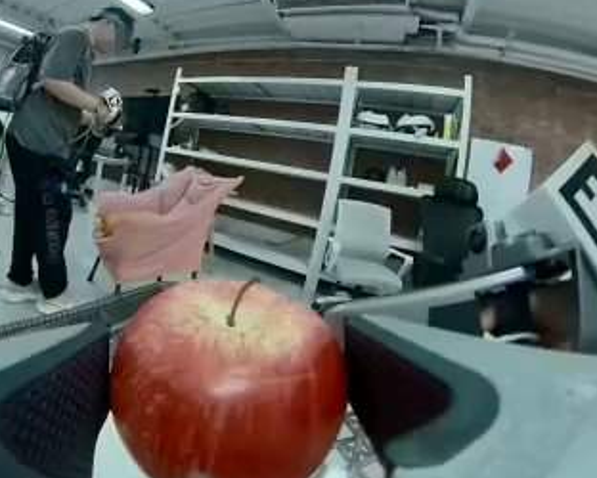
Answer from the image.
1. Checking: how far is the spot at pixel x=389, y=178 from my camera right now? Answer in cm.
252 centimetres.
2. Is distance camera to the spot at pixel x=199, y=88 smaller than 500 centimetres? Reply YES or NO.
YES.
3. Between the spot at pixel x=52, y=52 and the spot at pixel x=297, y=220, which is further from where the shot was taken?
The spot at pixel x=297, y=220.
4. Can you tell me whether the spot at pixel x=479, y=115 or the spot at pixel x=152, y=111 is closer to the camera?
The spot at pixel x=479, y=115.
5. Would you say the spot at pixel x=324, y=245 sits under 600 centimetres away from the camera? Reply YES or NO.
YES.
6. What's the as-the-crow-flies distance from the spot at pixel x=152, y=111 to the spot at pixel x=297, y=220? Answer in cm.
250 centimetres.
